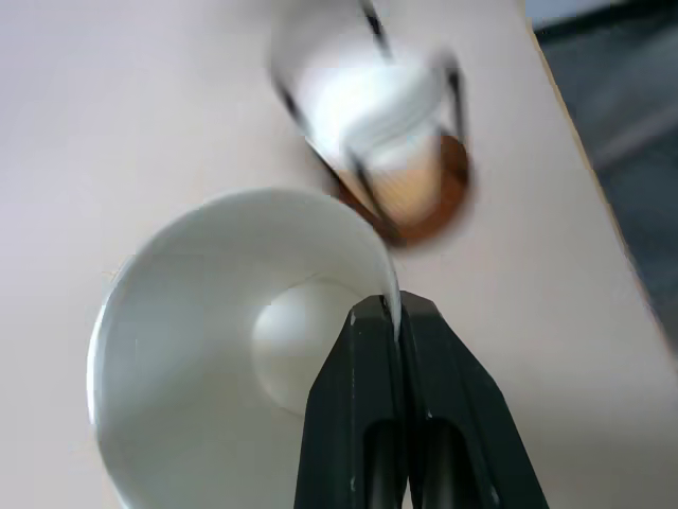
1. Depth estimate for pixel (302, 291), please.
Approximately 15.1 centimeters.
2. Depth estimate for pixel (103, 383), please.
Approximately 9.5 centimeters.
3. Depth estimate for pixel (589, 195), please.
Approximately 25.2 centimeters.
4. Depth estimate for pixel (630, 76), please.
Approximately 87.0 centimeters.
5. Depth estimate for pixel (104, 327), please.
Approximately 9.8 centimeters.
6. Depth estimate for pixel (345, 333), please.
Approximately 7.5 centimeters.
